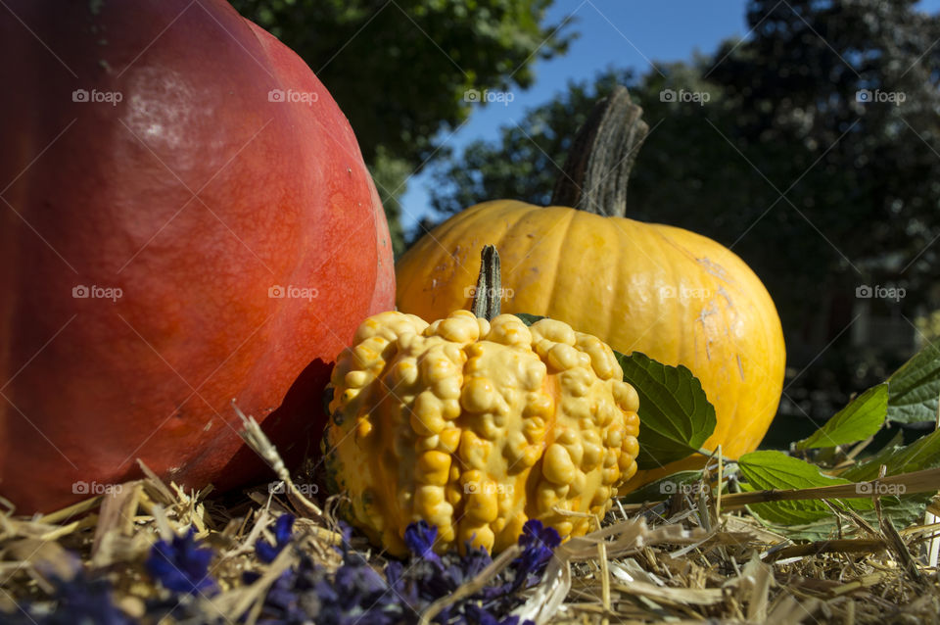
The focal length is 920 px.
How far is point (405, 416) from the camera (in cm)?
31.2
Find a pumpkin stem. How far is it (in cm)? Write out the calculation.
Location: (602, 158)
Edge pixels: (582, 210), (626, 88)
Apparent size = √((626 - 582)² + (210 - 88)²) = 130 px
Actual size ≈ 7.3 cm
Distance from the camera = focal length · actual size / apparent size = 920 · 7.3 / 130 = 51.7 cm
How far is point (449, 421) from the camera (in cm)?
31.1
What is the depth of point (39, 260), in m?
0.296
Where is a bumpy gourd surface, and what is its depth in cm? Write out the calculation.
Location: (477, 428)
Edge pixels: (327, 428), (638, 428)
Apparent size = 638 - 327 = 311 px
Actual size ≈ 10.8 cm
Distance from the camera = focal length · actual size / apparent size = 920 · 10.8 / 311 = 31.9 cm
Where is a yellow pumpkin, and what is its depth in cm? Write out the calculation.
Location: (619, 296)
Edge pixels: (440, 225), (783, 363)
Apparent size = √((783 - 440)² + (363 - 225)²) = 370 px
Actual size ≈ 18.7 cm
Distance from the camera = focal length · actual size / apparent size = 920 · 18.7 / 370 = 46.5 cm
